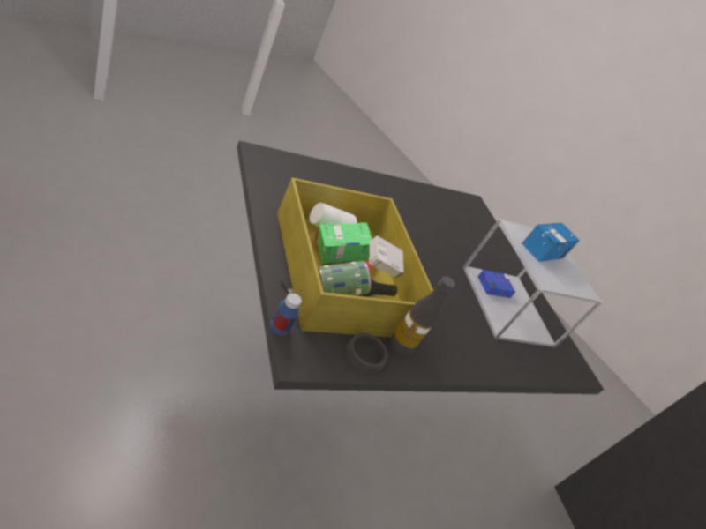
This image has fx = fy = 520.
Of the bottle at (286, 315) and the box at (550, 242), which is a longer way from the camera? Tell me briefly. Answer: The box is farther.
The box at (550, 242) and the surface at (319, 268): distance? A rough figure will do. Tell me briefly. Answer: The distance is about 0.6 m.
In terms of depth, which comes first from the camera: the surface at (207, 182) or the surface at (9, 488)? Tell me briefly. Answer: That's the surface at (9, 488).
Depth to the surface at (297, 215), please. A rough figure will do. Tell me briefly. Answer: Maybe 1.3 m.
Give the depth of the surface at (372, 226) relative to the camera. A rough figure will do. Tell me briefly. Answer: Roughly 1.5 m.
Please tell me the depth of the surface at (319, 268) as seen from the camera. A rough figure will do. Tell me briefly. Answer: The depth is 1.1 m.
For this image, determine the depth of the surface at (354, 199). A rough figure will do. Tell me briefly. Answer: That's 1.4 m.
